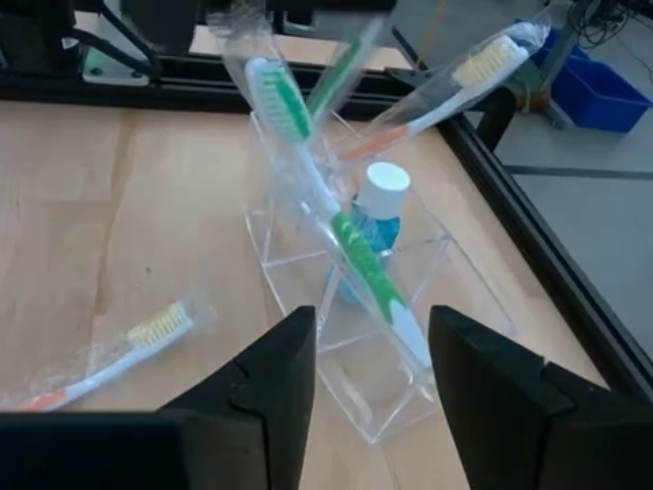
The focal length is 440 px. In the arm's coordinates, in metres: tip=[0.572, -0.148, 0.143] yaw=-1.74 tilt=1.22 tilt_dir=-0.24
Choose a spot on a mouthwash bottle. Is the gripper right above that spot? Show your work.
Mouthwash bottle: pixel (378, 207)
Spot straight below the gripper: below the image
Error right in the image ≈ 0.022 m
Error up in the image ≈ 0.104 m
Image right, in the arm's axes = (cos(yaw), sin(yaw)) = (cos(-1.74), sin(-1.74)) = (-0.168, -0.986)
Image up, in the arm's axes = (-sin(yaw), cos(yaw)) = (0.986, -0.168)
Move = error right * image right + error up * image up = 0.022 * (-0.168, -0.986) + 0.104 * (0.986, -0.168) = (0.099, -0.039) m
Target = tip + move = (0.572, -0.148) + (0.099, -0.039) = (0.671, -0.187) m
Length of the move = sqrt(0.099^2 + (-0.039)^2) = 0.106 m
Lined up (within 0.02 m)? 0.106 >= 0.02, so no
